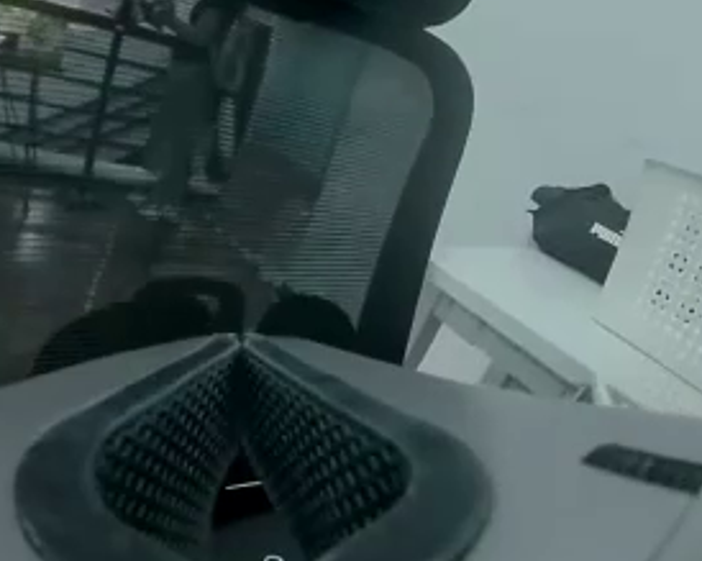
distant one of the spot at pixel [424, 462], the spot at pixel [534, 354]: The spot at pixel [534, 354]
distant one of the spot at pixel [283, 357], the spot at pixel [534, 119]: The spot at pixel [534, 119]
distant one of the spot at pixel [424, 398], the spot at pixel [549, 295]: The spot at pixel [549, 295]
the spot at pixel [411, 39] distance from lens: 34.8 cm
